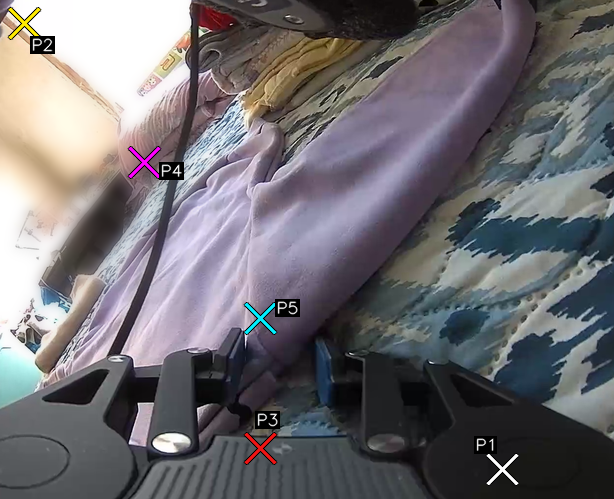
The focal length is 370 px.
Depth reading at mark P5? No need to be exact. about 0.15 metres
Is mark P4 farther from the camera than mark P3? yes
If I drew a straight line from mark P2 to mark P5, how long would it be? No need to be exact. about 2.60 metres
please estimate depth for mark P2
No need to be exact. about 1.43 metres
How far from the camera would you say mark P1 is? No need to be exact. about 0.05 metres
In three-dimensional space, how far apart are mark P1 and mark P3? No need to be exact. about 0.04 metres
